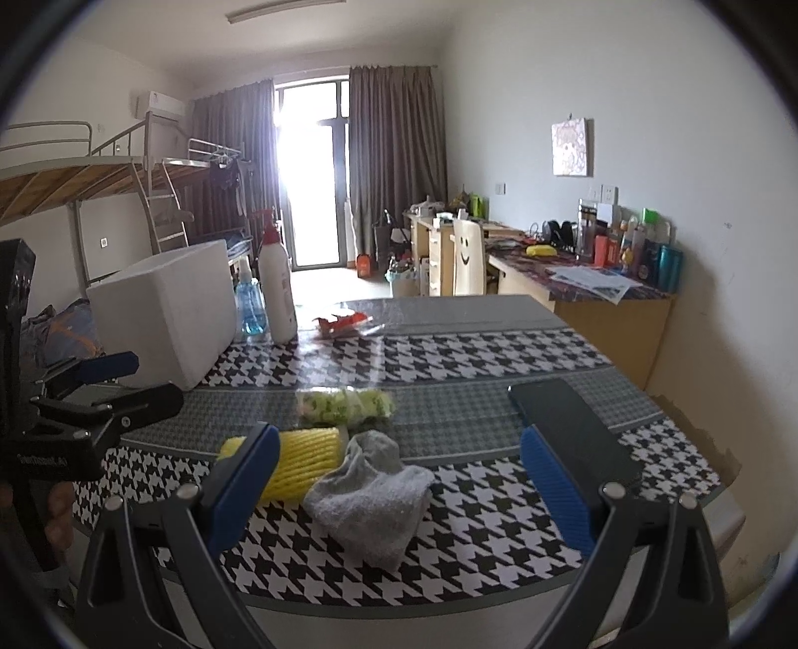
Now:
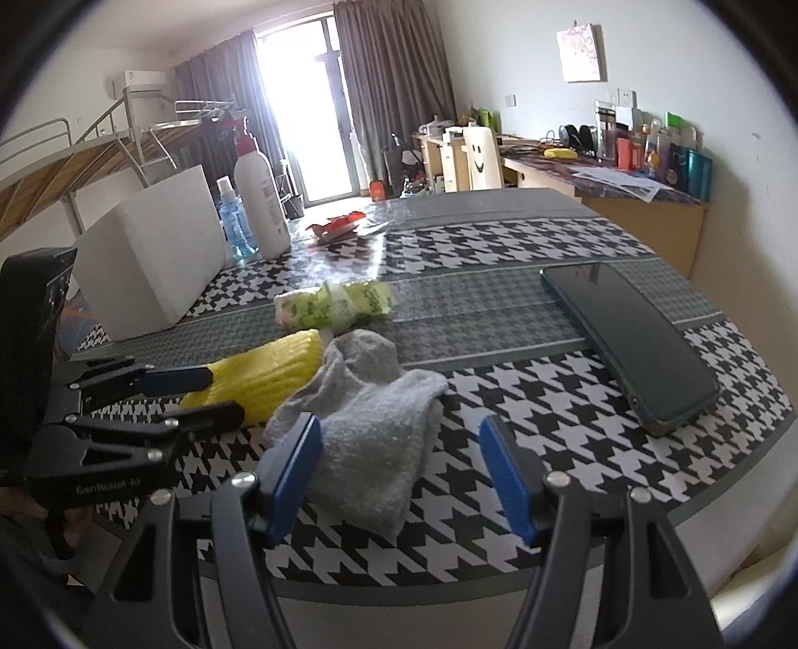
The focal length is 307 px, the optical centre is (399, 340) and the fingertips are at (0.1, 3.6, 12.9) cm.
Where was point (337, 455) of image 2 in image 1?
[363, 518]
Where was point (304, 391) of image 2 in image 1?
[335, 473]
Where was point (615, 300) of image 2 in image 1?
[565, 411]
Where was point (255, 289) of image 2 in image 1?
[269, 372]
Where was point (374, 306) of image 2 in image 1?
[379, 411]
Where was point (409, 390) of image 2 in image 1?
[410, 480]
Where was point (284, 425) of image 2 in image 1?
[319, 495]
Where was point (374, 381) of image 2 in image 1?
[384, 471]
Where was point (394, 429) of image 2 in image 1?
[402, 505]
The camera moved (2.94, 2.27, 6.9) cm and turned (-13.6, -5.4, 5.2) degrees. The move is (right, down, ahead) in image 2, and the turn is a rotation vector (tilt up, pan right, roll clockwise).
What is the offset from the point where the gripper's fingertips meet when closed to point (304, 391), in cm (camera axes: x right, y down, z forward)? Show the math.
Match in image 1: (335, 473)
Lens distortion: small
Corrected for the turn = (335, 473) rotated by (13.6, 5.4, -5.2) degrees = (376, 396)
Disparity in x = 376 - 304 = 72 px
Pixels from centre = 376 - 399 = -23 px
Depth = (focal length * move right - pixels from centre * move ahead) / disparity = (307 * 2.94 - (-23) * 6.9) / 72 = (902.58 - (-158.7)) / 72 = 1061.28 / 72 = 14.7 cm
Right of the camera ≈ -4.7 cm
Down from the camera ≈ 2.6 cm
Offset = (right, down, depth) - fingertips = (-4.7, 2.6, 14.7) - (0.1, 3.6, 12.9) = (-4.8, -1.0, 1.8) cm
Would the fingertips close on that exact spot? no
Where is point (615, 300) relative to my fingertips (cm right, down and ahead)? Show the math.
Match in image 1: (565, 411)
Lens distortion: too large to triangulate
Estimated depth ≈ 18.2 cm
Right of the camera ≈ 15.8 cm
Down from the camera ≈ -2.9 cm
Offset = (right, down, depth) - fingertips = (15.8, -2.9, 18.2) - (0.1, 3.6, 12.9) = (15.7, -6.5, 5.3) cm
Would the fingertips close on that exact spot? no
